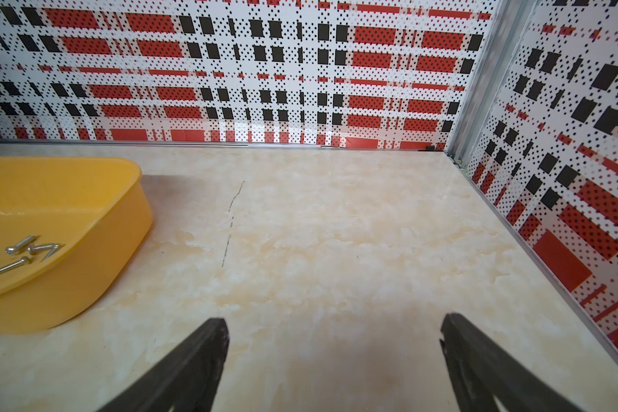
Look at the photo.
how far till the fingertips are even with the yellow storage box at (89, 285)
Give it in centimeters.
The yellow storage box at (89, 285) is 7.7cm ahead.
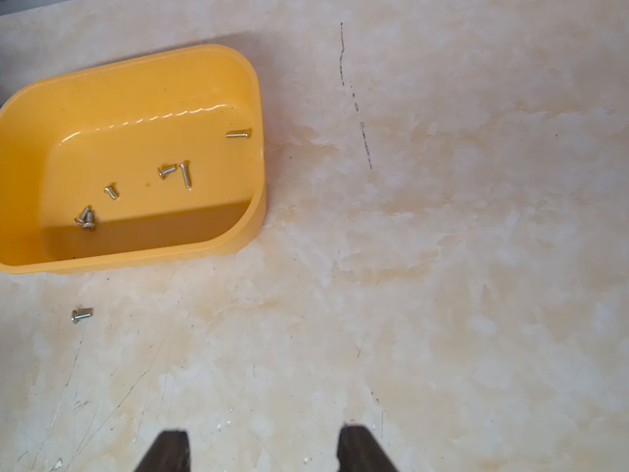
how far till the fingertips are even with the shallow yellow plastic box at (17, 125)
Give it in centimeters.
The shallow yellow plastic box at (17, 125) is 30.8cm ahead.
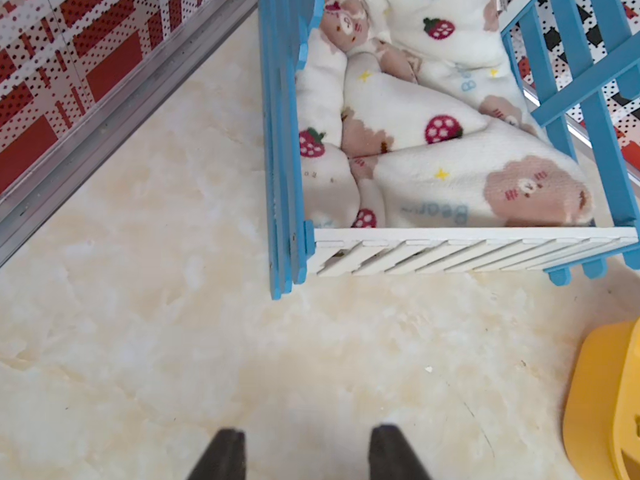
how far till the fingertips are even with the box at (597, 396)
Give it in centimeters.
The box at (597, 396) is 18.1cm ahead.
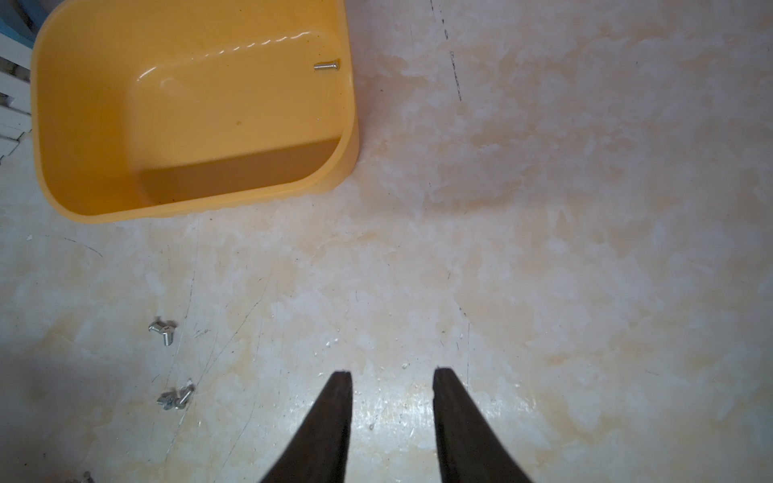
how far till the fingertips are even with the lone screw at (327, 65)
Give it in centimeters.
The lone screw at (327, 65) is 22.2cm ahead.
